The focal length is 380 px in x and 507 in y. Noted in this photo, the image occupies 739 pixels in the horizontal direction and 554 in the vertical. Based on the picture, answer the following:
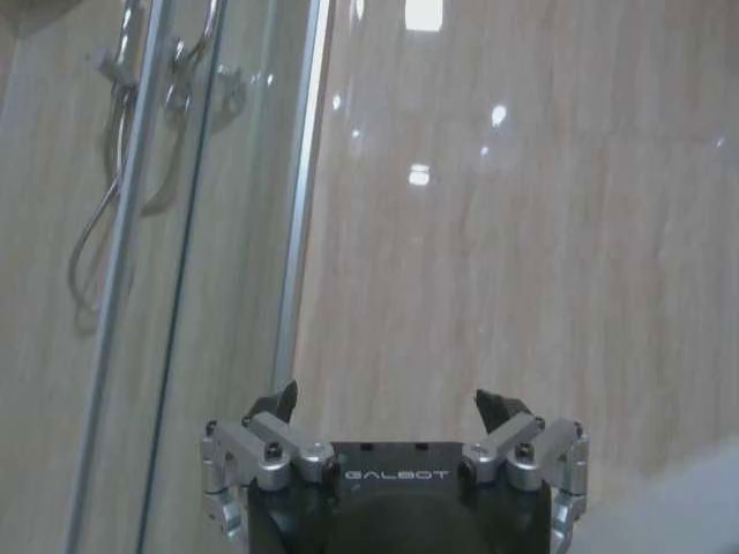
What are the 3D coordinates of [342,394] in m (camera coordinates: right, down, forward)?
(-0.061, 0.174, 0.795)

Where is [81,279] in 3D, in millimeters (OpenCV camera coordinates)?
(-676, -8, 872)

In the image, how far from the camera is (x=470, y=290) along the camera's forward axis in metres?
0.807

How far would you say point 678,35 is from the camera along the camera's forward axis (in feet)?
2.761

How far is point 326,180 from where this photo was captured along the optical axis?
2.917 feet

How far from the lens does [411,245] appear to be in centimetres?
84.2

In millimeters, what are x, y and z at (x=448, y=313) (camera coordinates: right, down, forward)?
(165, 47, 802)

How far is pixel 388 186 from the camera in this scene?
876mm

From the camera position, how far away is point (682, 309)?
786 millimetres

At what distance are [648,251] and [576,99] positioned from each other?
0.299 m

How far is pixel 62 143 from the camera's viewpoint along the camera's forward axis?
3.061 ft

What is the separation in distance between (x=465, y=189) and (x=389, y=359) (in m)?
0.339

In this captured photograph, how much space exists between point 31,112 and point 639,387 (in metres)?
1.532

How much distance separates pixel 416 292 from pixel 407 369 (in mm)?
127

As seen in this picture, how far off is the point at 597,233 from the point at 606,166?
12.1 cm

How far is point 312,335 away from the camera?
32.44 inches

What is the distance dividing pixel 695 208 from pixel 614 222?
17.0 centimetres

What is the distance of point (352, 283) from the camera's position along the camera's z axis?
840 mm
